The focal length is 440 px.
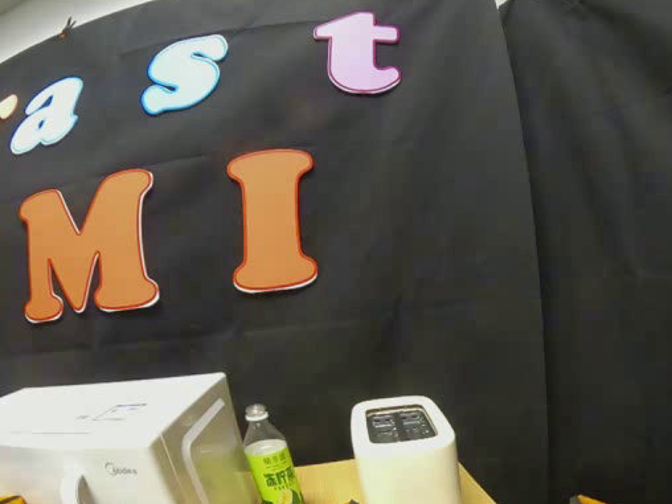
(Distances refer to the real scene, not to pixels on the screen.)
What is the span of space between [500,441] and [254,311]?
60.3 centimetres

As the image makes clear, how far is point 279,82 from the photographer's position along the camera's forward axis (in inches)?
33.23

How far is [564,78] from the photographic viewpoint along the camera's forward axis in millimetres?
793

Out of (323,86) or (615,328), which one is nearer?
(615,328)

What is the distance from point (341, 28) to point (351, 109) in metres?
0.253

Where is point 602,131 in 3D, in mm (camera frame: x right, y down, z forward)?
(498, -298, 692)

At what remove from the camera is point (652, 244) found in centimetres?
57.4

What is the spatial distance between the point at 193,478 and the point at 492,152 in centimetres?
86.5

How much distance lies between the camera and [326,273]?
2.665 feet

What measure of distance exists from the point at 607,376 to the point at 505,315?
258 millimetres

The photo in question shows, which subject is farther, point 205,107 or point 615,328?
point 205,107

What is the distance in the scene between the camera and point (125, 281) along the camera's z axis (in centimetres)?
78.4

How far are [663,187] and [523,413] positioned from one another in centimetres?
61.0

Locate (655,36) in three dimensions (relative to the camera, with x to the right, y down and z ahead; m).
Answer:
(0.542, -0.516, 0.544)

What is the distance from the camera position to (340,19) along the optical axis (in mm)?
872

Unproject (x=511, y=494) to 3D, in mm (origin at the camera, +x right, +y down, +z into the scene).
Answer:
(372, 627, 756)

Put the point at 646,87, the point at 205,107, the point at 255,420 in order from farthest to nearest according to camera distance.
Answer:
the point at 205,107, the point at 646,87, the point at 255,420

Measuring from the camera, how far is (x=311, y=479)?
0.611 m

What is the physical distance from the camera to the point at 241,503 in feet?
1.461

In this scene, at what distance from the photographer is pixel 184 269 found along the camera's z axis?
0.796m

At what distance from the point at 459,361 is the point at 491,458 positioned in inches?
10.53

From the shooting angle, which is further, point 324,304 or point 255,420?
point 324,304

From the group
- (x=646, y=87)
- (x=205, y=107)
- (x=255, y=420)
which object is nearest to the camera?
(x=255, y=420)
